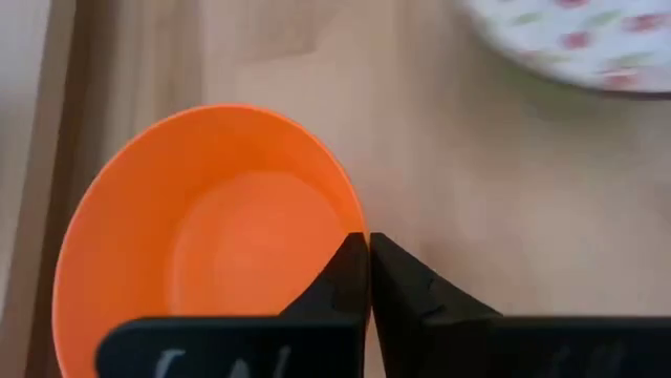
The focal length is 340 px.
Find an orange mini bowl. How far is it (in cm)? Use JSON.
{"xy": [217, 214], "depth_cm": 14.0}
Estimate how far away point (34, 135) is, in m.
0.161
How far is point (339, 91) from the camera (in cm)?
17.6
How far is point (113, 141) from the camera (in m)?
0.201
